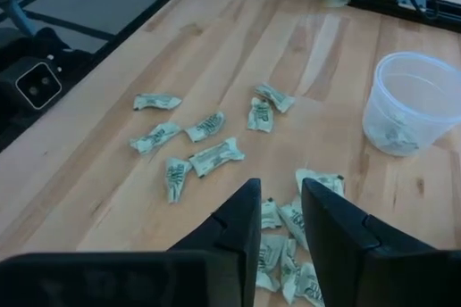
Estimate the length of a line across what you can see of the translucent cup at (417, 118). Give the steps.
Real size ≈ 11.4 cm
Edges: (408, 154), (434, 58)
Size in pixels = √((434 - 408)² + (154 - 58)²) = 99 px
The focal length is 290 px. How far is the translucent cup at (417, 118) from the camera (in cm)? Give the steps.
Distance = focal length × real size / size in pixels = 290 × 11.4 / 99 = 33.4 cm
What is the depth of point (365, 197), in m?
0.314
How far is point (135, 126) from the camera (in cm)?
34.7
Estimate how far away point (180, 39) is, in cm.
45.4
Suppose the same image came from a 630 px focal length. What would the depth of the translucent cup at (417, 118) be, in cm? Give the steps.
Distance = focal length × real size / size in pixels = 630 × 11.4 / 99 = 72.5 cm
